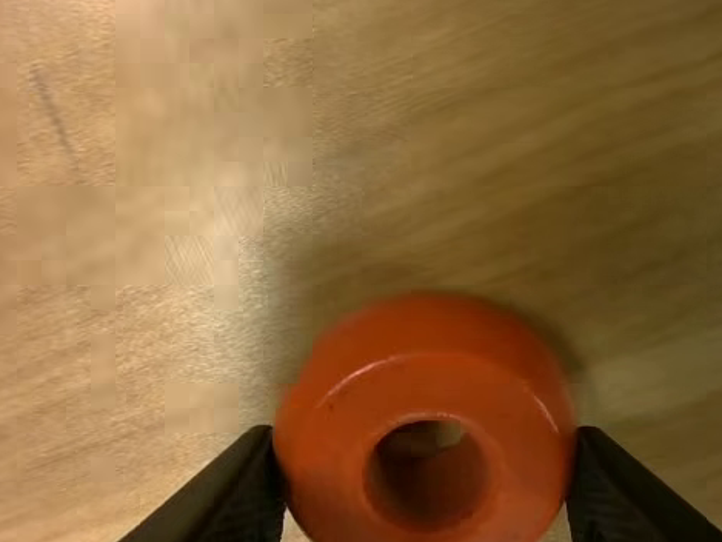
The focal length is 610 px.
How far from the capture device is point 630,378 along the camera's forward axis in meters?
0.098

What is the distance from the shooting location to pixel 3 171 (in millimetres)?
97

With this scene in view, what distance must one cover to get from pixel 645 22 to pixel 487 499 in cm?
7.2

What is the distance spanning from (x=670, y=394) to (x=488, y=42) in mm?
66

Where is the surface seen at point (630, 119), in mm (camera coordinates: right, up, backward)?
(40, 23, -86)

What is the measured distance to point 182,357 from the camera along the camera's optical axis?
103mm

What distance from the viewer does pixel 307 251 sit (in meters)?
0.096

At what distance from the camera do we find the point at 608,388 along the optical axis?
9.9 centimetres

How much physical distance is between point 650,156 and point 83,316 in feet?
0.308

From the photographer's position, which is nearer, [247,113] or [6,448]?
[247,113]

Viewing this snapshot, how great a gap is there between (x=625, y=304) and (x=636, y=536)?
3.8cm

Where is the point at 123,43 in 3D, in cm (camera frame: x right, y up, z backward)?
(-3.4, 3.3, -9.0)

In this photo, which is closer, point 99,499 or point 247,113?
point 247,113

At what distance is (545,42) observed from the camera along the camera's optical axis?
3.32 inches

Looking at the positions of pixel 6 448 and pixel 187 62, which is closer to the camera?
pixel 187 62

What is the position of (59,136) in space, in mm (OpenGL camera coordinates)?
(-45, 20, -94)

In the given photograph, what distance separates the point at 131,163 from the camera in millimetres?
95

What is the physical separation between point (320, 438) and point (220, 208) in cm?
3.8

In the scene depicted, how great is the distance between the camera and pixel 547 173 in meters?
0.090

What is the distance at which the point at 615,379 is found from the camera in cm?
9.8

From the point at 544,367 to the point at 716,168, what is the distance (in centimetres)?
4.1
